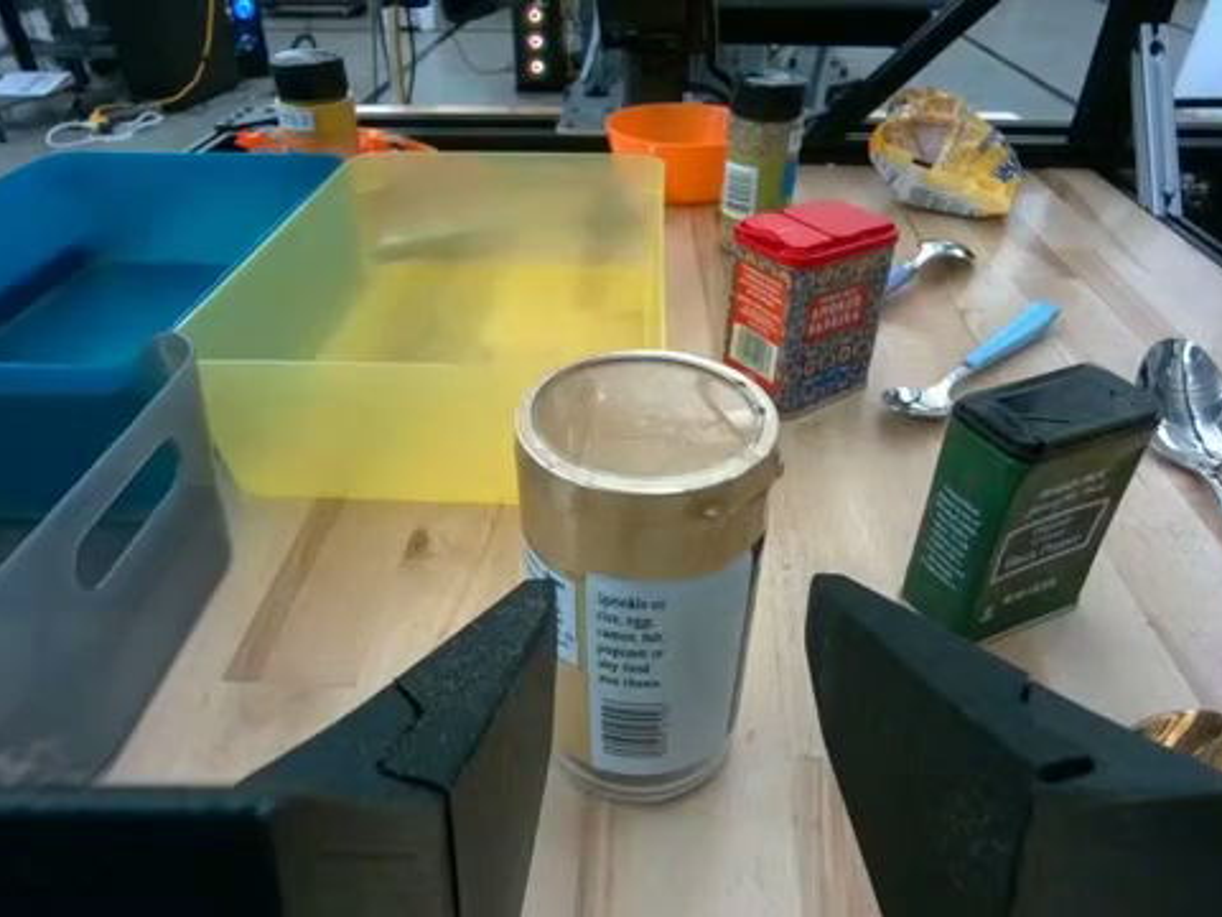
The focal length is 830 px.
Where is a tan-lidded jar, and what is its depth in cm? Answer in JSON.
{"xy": [640, 574], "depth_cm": 17.5}
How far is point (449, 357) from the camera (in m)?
0.429
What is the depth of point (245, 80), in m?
4.322
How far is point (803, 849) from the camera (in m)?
0.220
